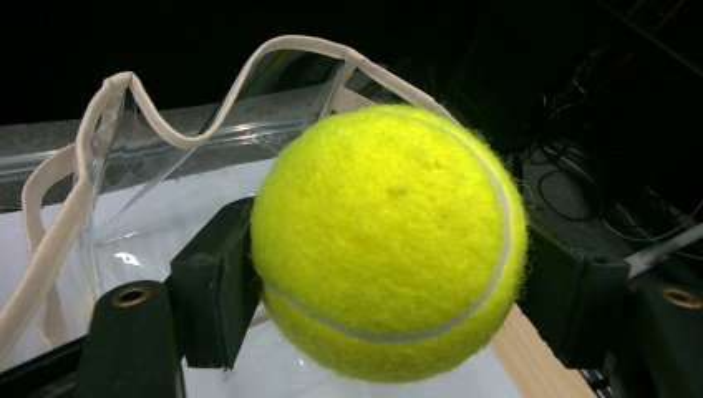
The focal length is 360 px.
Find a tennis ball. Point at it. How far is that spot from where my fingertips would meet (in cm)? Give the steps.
Where the fingertips would meet: at (379, 219), depth ≈ 11.2 cm
Tennis ball: at (388, 229), depth ≈ 6.9 cm
Ahead = object depth - fingertip depth = 6.9 - 11.2 = -4.3 cm
Right of the fingertips ≈ -0.2 cm
Down from the fingertips ≈ -0.1 cm
Distance = √(ahead² + right² + down²) = √((-4.3)² + (-0.2)² + (-0.1)²) = 4.3 cm
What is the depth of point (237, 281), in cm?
7.6
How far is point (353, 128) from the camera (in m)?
0.079
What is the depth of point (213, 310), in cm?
6.8
